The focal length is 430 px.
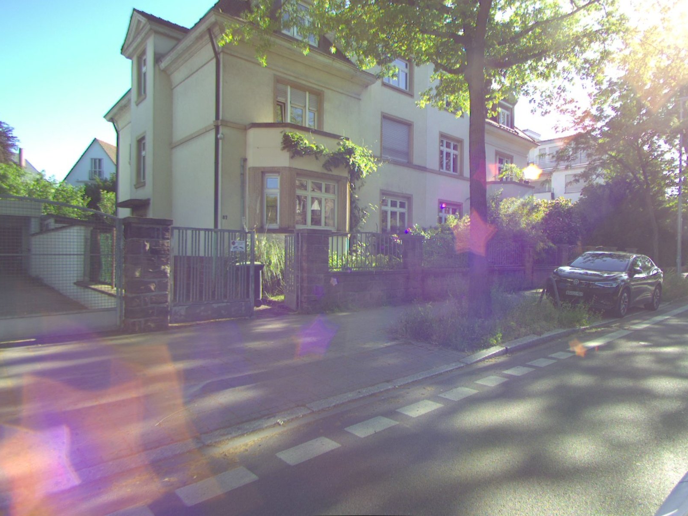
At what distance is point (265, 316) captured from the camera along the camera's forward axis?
8656mm

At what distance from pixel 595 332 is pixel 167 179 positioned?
48.8 ft

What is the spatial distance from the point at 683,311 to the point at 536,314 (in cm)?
614

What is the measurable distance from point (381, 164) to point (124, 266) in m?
12.5

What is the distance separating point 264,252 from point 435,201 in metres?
10.7

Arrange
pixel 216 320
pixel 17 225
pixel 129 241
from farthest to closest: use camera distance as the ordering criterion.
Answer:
pixel 17 225 → pixel 216 320 → pixel 129 241

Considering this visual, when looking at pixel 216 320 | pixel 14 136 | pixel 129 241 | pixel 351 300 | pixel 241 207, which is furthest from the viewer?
pixel 14 136

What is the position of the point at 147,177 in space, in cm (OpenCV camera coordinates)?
(-744, -295, 1654)

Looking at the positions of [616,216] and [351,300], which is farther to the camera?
[616,216]

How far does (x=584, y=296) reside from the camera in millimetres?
8896

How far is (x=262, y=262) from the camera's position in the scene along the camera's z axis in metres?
10.7

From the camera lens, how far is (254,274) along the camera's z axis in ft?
34.7

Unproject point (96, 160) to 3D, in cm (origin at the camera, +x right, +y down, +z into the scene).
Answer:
(-3080, -1170, 5467)

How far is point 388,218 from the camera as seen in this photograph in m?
18.3

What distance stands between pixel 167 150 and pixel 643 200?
27.4 m

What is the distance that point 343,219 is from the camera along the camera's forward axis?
14839 mm

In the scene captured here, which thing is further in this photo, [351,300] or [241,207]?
[241,207]

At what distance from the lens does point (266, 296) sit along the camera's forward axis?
37.1 feet

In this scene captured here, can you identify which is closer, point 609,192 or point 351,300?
point 351,300

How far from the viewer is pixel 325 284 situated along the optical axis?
9557 mm

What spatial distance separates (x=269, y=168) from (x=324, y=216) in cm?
488

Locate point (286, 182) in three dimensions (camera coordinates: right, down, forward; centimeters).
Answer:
(-178, -229, 1340)

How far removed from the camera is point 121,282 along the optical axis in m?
7.06
